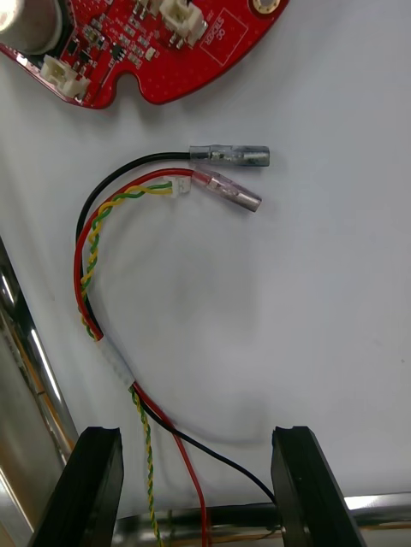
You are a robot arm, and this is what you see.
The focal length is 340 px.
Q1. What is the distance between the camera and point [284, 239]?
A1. 4.3 inches.

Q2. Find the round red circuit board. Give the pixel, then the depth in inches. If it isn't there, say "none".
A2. [145, 42], 3.1 inches

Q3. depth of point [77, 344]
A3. 5.1 inches.

